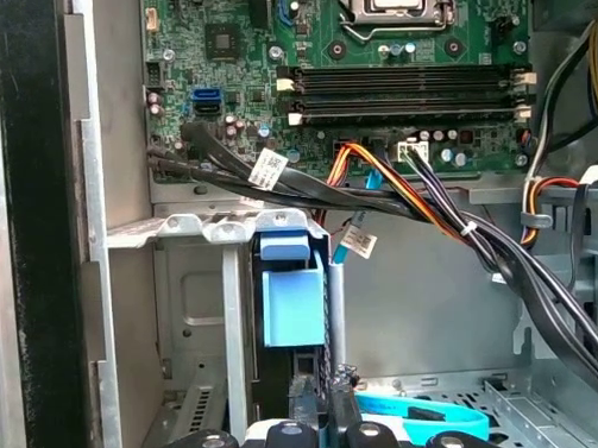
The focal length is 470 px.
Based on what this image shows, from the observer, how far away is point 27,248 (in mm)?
137

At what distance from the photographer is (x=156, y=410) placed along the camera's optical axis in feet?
0.92

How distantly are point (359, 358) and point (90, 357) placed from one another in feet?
0.72

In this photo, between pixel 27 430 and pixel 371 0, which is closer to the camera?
pixel 27 430

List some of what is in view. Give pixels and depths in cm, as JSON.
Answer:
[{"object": "motherboard", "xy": [388, 40], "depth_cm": 29.4}]

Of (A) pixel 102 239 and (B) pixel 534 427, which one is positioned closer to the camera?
(A) pixel 102 239

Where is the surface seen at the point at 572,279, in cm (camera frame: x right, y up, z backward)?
(14.1, -2.9, -24.4)

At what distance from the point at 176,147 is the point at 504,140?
209 millimetres

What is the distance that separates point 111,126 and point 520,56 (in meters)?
0.25

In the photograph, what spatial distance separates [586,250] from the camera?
0.839ft

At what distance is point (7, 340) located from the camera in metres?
0.31

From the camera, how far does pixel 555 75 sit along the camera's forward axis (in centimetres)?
29.8

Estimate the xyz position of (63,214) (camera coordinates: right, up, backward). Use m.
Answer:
(-0.070, 0.003, -0.138)

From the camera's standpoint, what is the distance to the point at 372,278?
32.6cm

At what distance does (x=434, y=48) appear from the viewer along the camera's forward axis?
296 mm

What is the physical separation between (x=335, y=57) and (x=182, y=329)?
0.20 m

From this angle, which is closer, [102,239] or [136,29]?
[102,239]

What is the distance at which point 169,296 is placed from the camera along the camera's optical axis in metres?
0.31
